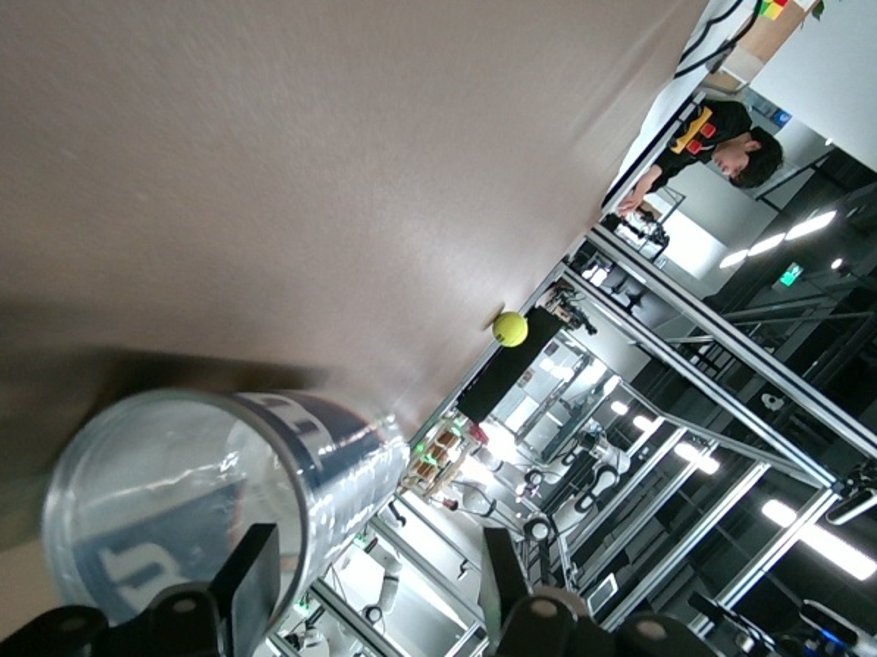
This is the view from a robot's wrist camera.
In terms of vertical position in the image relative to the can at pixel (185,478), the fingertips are further down.
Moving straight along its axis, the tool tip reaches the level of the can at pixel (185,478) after 0.045m.
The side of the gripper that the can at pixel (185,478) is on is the left.
